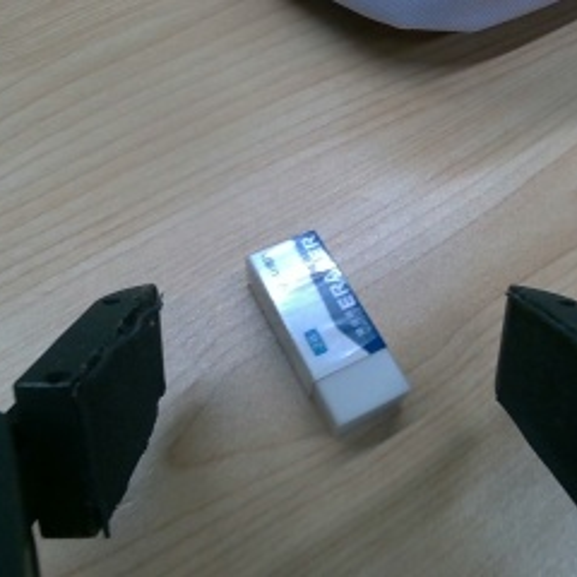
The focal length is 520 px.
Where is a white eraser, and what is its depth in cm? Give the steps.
Position in the image: (328, 335)
Endpoints: (278, 246), (373, 416)
Apparent size = sqrt((373 - 278)**2 + (416 - 246)**2) = 195 px
Physical size ~ 4.2 cm
Distance from the camera = focal length * physical size / apparent size = 520 * 4.2 / 195 = 11.2 cm
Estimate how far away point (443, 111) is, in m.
0.16
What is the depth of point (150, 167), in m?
0.14
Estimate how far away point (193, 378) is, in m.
0.12
